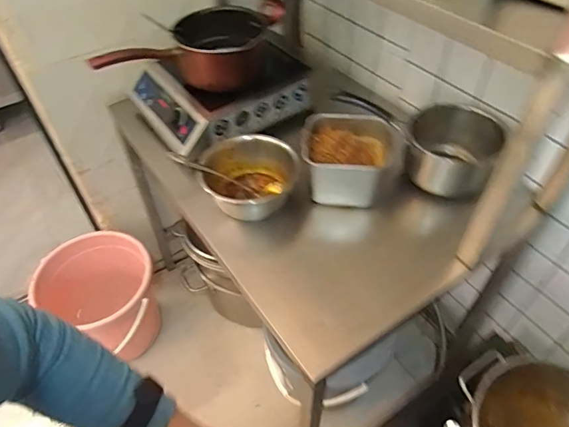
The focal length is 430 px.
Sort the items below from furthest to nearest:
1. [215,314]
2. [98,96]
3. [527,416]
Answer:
[215,314]
[98,96]
[527,416]

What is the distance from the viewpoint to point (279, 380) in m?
1.203

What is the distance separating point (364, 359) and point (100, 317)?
2.312 feet

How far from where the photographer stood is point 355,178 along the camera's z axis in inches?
31.03

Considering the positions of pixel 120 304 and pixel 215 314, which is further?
pixel 215 314

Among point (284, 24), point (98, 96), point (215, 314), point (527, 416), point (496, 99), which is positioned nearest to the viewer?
point (527, 416)

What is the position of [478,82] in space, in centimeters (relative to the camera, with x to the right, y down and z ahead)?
(38.6, -26.1, 87.8)

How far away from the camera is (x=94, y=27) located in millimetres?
1044

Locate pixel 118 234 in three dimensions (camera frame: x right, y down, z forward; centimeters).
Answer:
(-52.0, 6.7, 133.1)

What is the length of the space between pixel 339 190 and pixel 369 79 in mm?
446

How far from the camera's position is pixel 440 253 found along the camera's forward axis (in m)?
0.953

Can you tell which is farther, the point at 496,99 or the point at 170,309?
the point at 170,309

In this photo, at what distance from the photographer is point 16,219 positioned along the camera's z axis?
70.51 inches

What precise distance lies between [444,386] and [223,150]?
68.5cm

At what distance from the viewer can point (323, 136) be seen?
880mm

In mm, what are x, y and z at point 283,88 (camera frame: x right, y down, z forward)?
(-5, -280, 979)

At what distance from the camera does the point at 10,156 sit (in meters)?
2.073

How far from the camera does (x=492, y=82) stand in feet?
2.837

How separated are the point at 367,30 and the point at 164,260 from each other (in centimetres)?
109.0

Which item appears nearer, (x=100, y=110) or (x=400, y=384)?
(x=100, y=110)

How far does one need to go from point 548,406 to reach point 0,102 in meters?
2.427

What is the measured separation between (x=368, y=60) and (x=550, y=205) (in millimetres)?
550

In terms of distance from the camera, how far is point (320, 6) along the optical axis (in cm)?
119.1
